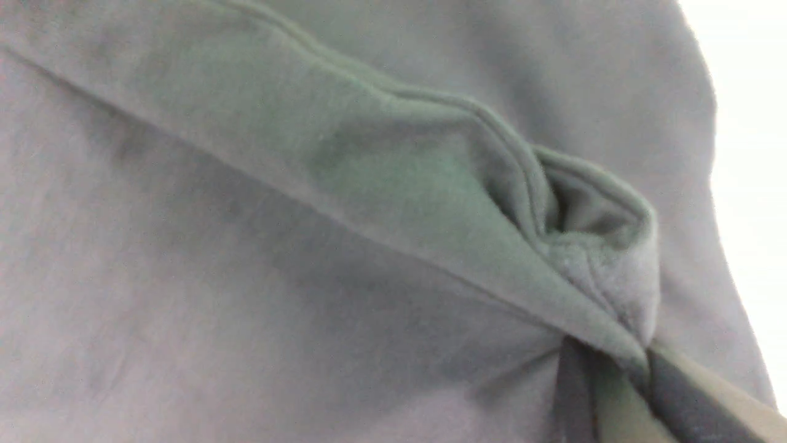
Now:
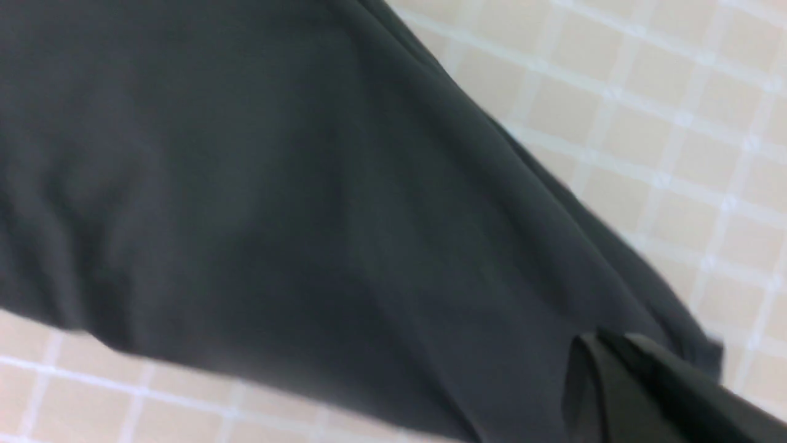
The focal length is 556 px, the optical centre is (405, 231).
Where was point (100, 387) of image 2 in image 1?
out of view
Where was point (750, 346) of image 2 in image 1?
out of view
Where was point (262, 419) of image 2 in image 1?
out of view
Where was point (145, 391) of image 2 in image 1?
out of view
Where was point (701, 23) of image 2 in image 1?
out of view
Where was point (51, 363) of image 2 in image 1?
out of view
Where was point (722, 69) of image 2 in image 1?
out of view
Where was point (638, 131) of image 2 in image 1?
out of view
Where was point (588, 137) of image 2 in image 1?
out of view
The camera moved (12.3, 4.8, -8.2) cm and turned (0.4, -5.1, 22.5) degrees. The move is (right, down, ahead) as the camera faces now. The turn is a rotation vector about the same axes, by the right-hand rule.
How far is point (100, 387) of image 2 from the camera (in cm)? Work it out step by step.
Match in image 1: out of view, so can't triangulate
Depth by eye ≈ 28.7 cm
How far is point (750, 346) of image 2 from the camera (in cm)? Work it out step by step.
Match in image 1: out of view, so can't triangulate
Depth by eye ≈ 33.8 cm
